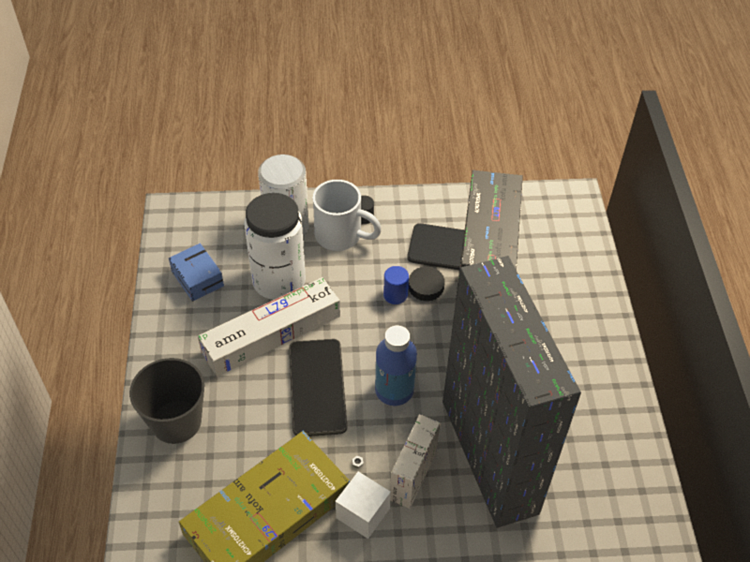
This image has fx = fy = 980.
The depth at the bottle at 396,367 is 1.20 m.
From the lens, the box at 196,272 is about 1.36 m away.
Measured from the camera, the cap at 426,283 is 1.38 m away.
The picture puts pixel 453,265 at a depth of 1.41 m.
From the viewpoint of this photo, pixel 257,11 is 2.75 m away.
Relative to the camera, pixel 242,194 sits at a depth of 1.50 m.
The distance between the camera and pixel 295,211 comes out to 1.28 m.
